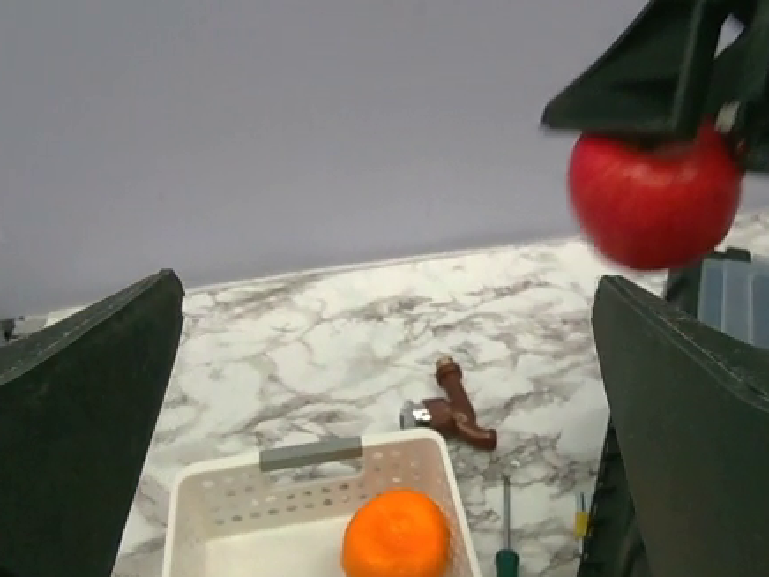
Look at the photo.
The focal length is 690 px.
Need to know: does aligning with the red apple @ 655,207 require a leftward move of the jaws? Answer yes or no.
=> No
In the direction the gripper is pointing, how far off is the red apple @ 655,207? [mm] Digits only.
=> 109
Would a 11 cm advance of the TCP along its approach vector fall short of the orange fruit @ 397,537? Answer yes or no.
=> No
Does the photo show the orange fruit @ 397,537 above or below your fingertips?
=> Below
